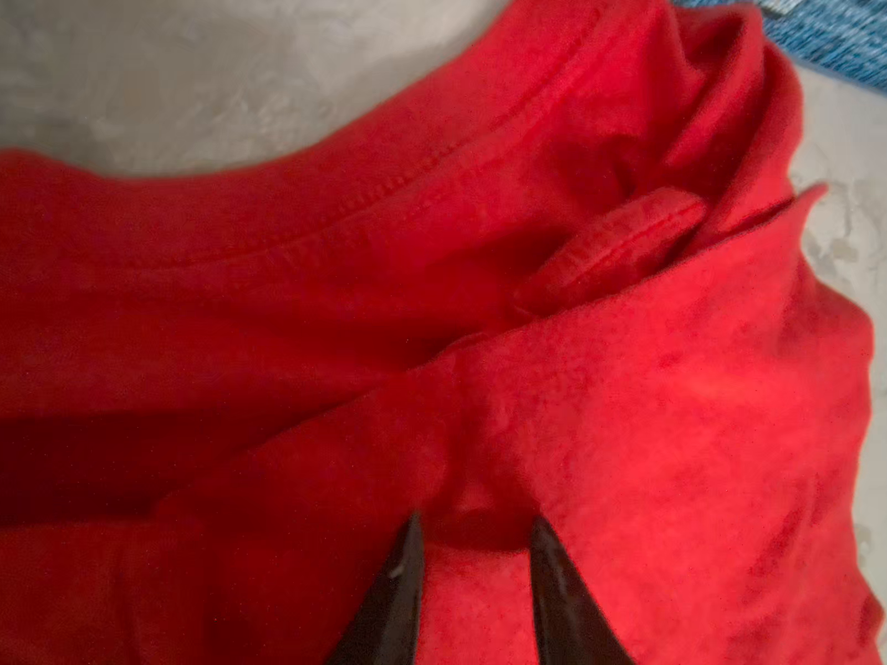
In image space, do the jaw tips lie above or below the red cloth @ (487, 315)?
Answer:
below
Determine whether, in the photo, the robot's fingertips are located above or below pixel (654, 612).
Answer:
above
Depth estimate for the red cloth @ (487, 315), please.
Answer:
0.098 m
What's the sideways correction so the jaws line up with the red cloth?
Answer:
0.004 m right
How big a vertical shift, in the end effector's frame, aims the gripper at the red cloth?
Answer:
0.045 m up
